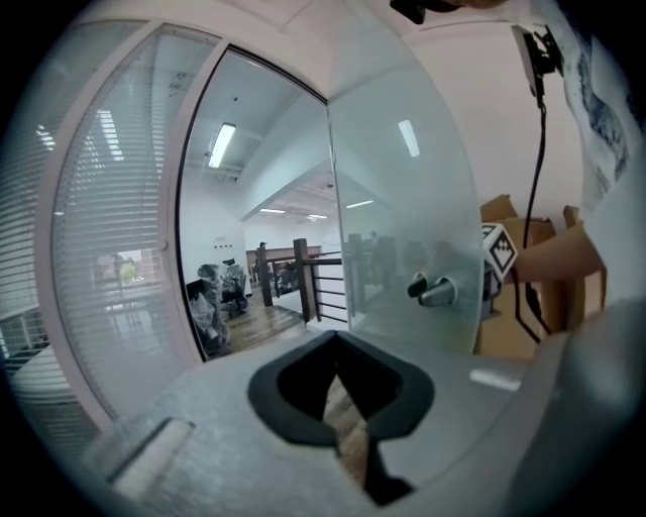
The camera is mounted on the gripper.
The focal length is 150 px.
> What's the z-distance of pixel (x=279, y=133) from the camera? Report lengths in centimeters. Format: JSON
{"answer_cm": 202.1}
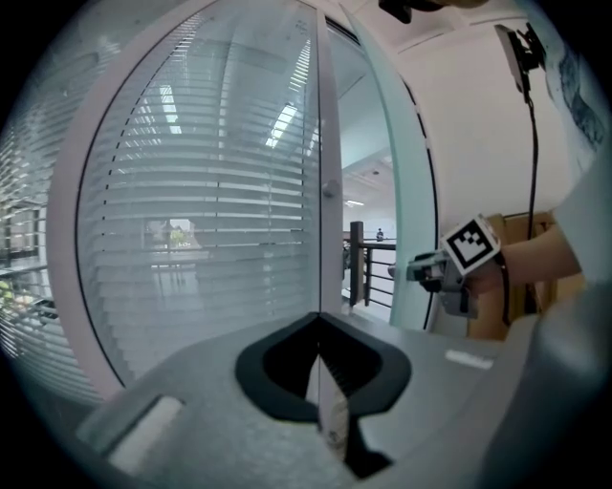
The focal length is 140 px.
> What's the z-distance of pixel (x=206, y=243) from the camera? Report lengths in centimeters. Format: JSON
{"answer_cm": 16.7}
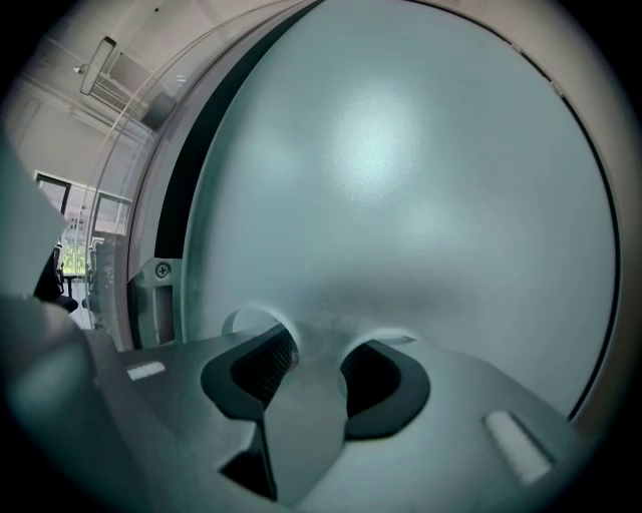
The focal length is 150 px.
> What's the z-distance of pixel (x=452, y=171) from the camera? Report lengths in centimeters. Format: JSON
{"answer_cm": 8.8}
